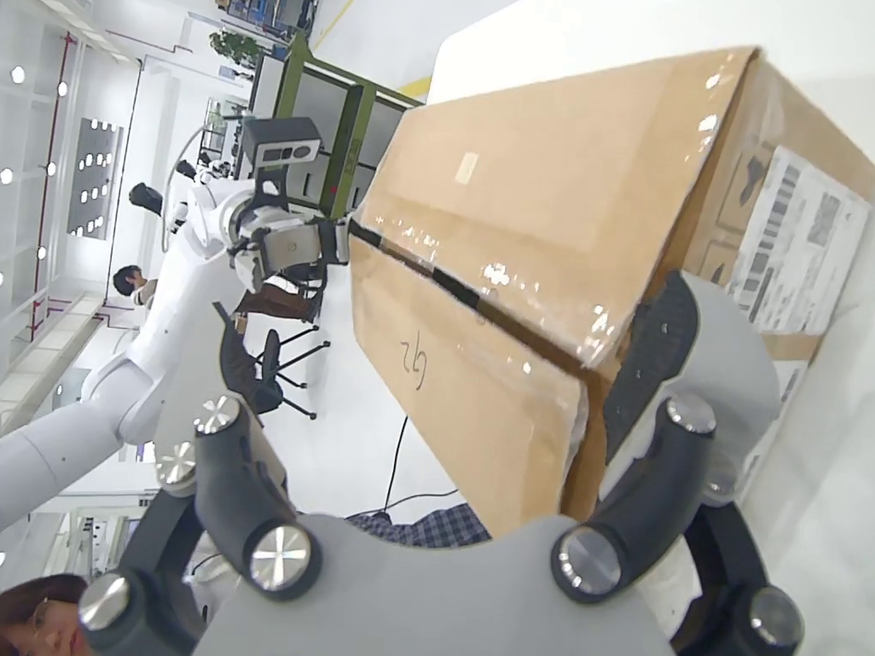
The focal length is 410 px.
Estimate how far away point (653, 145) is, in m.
0.14
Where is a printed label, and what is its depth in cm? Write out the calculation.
Location: (805, 228)
Opposite edges: (767, 332), (825, 174)
Span in the image = √((825 − 767)² + (332 − 174)²) = 168 px
Actual span ≈ 7.5 cm
Depth = focal length × actual span ÷ span in the image = 410 × 7.5 ÷ 168 = 18.3 cm
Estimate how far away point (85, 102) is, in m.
4.75
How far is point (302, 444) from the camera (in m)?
3.35
